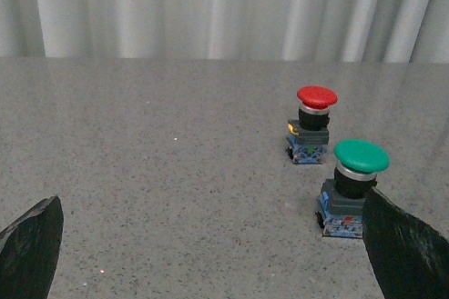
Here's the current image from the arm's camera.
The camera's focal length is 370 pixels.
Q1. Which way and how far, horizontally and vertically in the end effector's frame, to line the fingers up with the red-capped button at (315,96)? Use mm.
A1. 129 mm right, then 78 mm down

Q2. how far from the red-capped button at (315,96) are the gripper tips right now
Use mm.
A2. About 283 mm

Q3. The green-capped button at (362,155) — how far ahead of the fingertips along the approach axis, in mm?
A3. About 140 mm

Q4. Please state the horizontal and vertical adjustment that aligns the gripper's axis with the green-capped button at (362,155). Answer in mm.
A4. 129 mm right, then 79 mm down

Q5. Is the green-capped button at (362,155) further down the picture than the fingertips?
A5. No

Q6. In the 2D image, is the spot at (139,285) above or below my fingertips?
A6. Below

